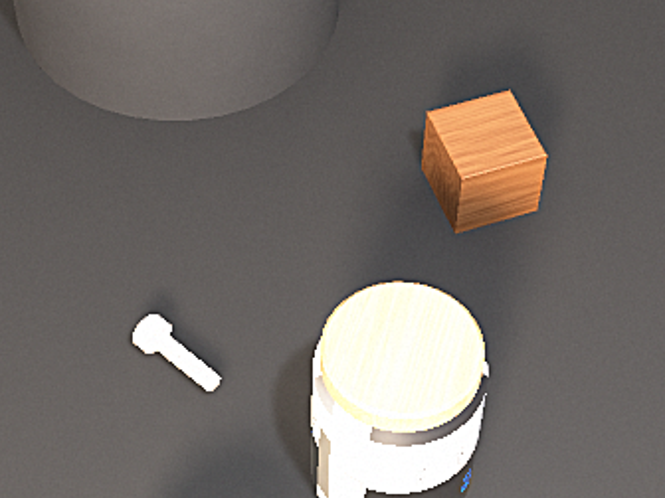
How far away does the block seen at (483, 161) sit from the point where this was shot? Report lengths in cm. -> 95.9 cm
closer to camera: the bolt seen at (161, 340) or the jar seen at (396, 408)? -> the jar
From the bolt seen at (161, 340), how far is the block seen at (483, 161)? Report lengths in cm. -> 19.5 cm
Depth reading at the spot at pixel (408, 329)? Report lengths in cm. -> 81.8 cm
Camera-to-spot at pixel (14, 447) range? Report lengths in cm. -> 90.5 cm
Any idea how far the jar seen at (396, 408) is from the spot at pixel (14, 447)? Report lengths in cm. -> 22.0 cm
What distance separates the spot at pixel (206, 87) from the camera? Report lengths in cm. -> 101.5 cm
